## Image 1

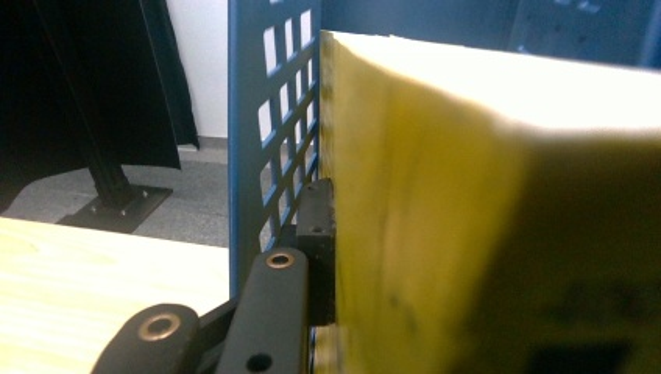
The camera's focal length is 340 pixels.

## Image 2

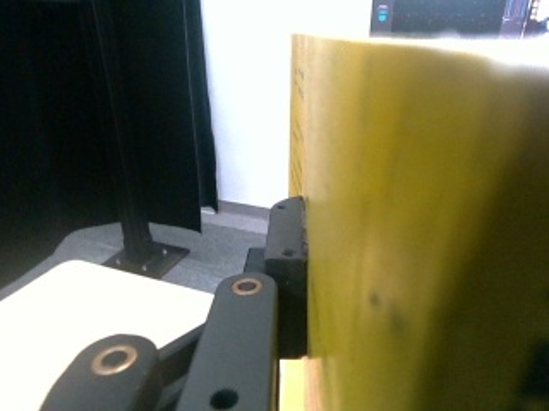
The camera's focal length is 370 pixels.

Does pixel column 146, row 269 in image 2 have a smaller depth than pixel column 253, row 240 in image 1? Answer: No.
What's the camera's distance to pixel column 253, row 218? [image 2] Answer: 2108 mm.
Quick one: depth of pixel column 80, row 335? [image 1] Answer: 272 mm.
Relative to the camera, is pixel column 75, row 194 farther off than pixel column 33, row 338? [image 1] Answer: Yes.
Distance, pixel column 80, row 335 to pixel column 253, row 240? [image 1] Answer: 276 mm.
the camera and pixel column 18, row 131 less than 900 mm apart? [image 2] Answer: No.
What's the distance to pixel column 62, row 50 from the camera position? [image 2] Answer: 1353 mm.
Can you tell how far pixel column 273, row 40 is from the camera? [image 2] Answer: 1686 mm.
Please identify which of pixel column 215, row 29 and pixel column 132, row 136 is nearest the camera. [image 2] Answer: Pixel column 132, row 136.
